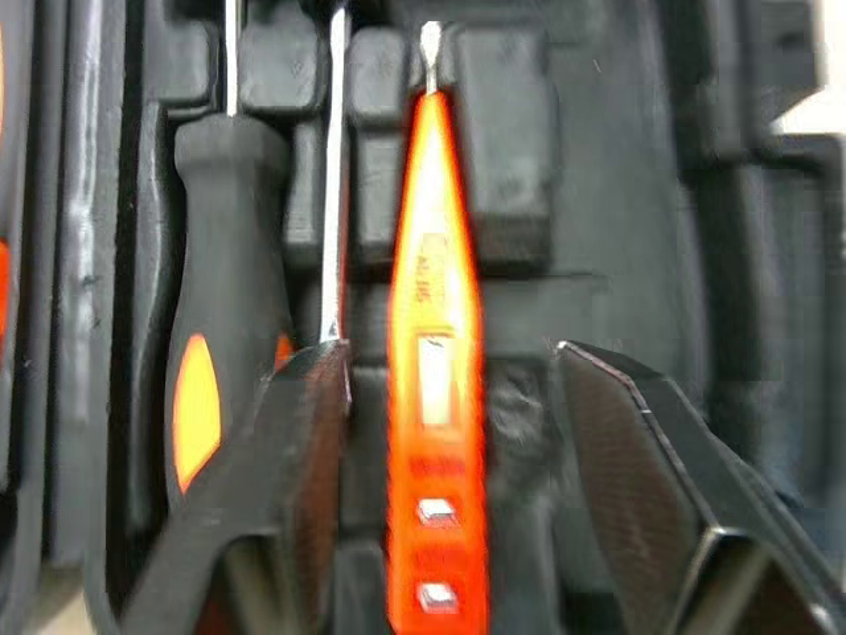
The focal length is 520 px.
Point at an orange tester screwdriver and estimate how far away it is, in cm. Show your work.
Pixel: (436, 430)
Edges: (389, 328), (481, 328)
Size in pixels = 481 − 389 = 92 px
Actual size ≈ 1.8 cm
Depth = focal length × actual size ÷ size in pixels = 520 × 1.8 ÷ 92 = 10.2 cm
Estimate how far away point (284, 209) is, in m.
0.109
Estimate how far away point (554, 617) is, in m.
0.105
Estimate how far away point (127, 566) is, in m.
0.100
